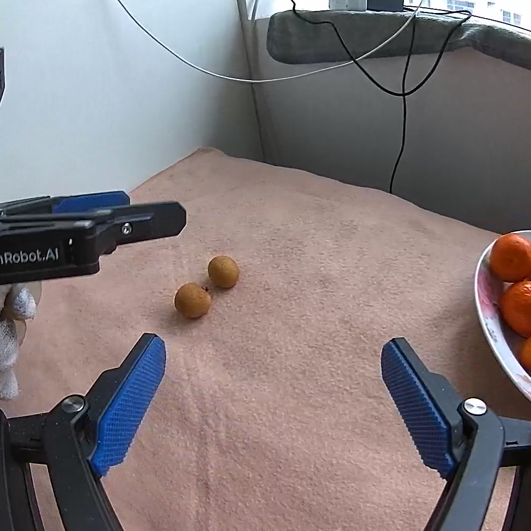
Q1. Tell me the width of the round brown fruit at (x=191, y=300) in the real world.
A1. 2.8 cm

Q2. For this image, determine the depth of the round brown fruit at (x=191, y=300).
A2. 23.5 cm

